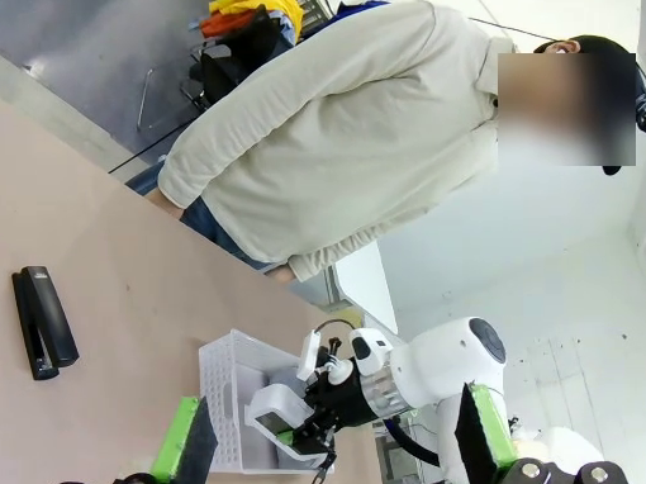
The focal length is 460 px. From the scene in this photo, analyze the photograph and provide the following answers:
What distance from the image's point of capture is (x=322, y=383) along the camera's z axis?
23.46 inches

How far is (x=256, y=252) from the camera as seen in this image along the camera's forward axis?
94.1cm

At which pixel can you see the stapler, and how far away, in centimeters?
[44,322], 41.0 centimeters

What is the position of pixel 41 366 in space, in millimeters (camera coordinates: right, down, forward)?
(-301, 128, 410)

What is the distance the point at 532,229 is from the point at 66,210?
131.36 inches

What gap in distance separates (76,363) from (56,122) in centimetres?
126.7

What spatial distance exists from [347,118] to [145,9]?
82.15 inches

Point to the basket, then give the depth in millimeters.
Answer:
[227, 389], 640 millimeters

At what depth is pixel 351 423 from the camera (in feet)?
1.887

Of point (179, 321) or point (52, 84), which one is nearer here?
point (179, 321)

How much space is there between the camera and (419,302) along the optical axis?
4.080 m

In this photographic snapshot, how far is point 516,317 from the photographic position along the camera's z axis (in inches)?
138.88

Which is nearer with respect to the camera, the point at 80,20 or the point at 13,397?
the point at 13,397

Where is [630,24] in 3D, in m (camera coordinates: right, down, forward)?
(2.205, -1.611, 2.503)

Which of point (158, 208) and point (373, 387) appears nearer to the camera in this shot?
point (373, 387)

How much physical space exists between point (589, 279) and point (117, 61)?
361.5 cm

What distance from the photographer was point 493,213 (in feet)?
10.200

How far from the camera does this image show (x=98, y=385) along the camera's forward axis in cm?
48.0

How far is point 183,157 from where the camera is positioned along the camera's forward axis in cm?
74.4
